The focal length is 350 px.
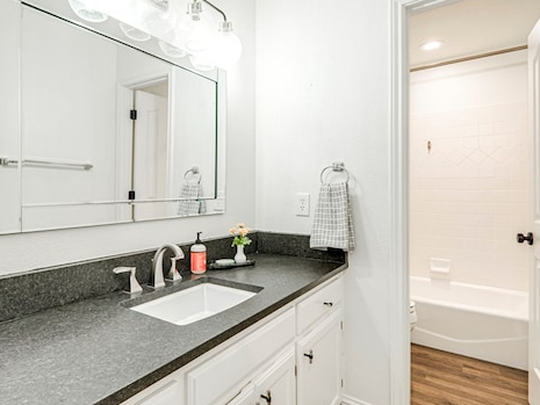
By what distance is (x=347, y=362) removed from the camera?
1888mm

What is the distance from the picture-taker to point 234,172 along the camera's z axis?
77.5 inches

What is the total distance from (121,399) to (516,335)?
2789 mm

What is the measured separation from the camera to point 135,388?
2.22 feet

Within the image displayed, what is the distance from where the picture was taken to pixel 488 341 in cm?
263

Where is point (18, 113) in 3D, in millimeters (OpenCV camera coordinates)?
(-767, -272, 984)

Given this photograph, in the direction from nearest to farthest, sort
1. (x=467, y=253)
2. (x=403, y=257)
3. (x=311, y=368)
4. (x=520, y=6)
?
(x=311, y=368) → (x=403, y=257) → (x=520, y=6) → (x=467, y=253)

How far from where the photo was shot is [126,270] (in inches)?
48.3

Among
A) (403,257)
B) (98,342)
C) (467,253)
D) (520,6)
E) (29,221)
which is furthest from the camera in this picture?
(467,253)

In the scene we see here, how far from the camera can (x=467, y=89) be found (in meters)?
3.30

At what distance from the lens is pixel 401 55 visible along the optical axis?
5.68 feet

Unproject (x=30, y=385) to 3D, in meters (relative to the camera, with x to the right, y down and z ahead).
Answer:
(-0.47, 0.36, 0.64)

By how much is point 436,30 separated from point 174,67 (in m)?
2.15

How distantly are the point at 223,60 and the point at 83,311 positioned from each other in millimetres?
1315

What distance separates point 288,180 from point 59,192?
1.25 meters

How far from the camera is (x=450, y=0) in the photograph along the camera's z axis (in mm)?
1681

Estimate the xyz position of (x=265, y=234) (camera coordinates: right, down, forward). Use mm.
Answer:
(-36, 196, 2104)

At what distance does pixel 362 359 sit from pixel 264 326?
0.94 metres

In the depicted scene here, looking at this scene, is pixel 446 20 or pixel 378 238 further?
pixel 446 20

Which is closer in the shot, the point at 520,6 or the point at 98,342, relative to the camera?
the point at 98,342

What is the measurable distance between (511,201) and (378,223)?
77.9 inches

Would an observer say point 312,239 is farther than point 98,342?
Yes

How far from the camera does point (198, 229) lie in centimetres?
172
